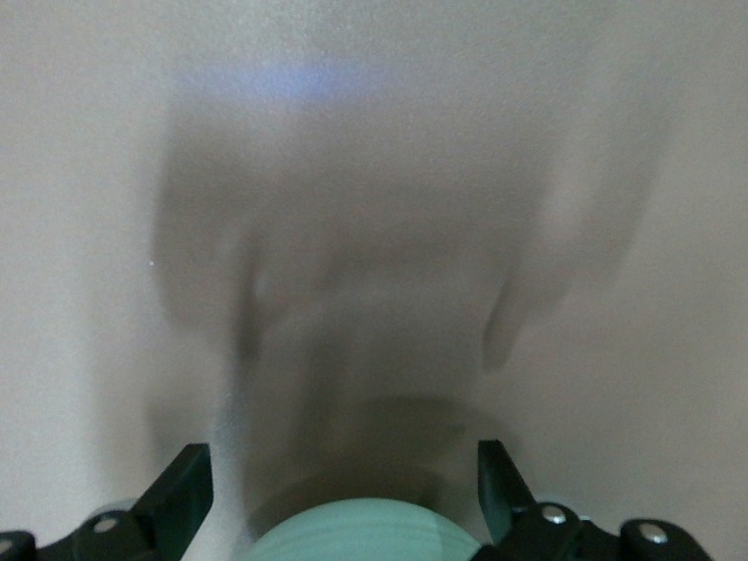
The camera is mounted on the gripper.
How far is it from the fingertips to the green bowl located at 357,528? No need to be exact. roughly 3 centimeters
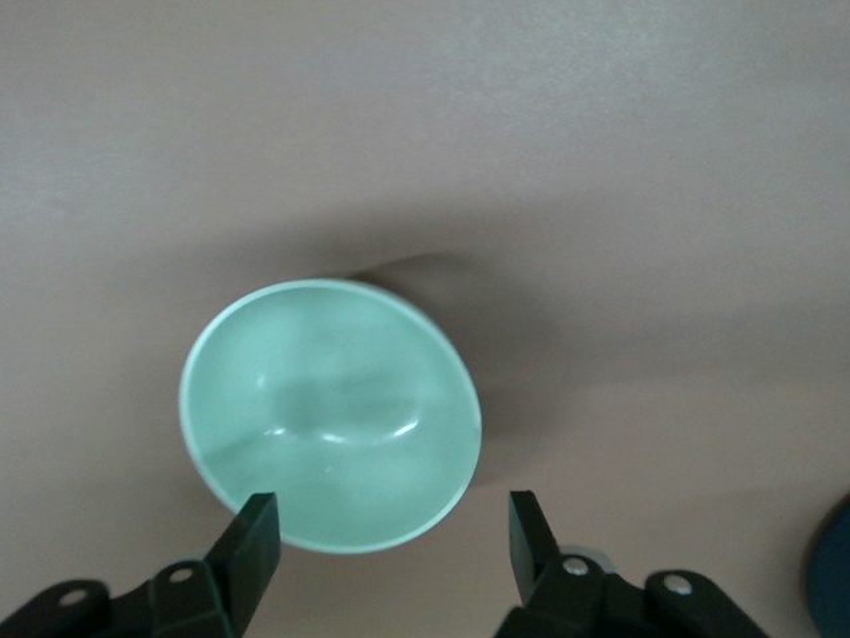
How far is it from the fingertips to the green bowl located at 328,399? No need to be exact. roughly 12 centimeters
